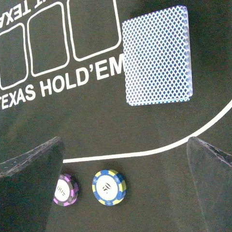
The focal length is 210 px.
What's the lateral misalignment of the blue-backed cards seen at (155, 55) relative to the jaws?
I'd say 0.031 m right.
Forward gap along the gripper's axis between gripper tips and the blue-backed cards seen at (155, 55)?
The blue-backed cards seen at (155, 55): 0.095 m.
